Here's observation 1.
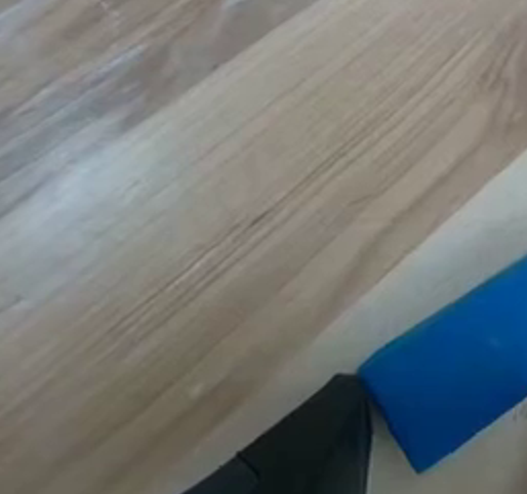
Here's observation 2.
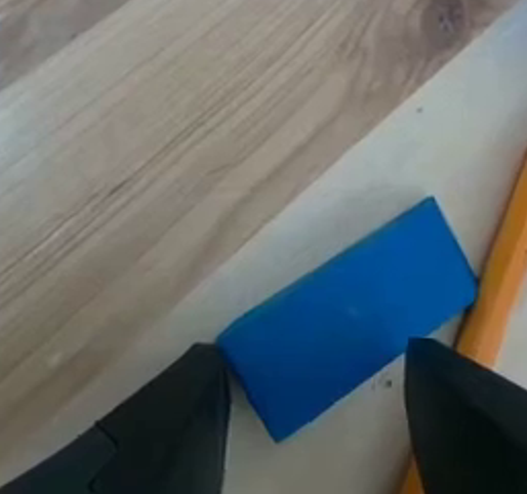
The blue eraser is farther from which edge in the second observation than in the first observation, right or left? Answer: right
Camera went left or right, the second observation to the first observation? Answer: left
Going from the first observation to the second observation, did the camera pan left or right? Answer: right
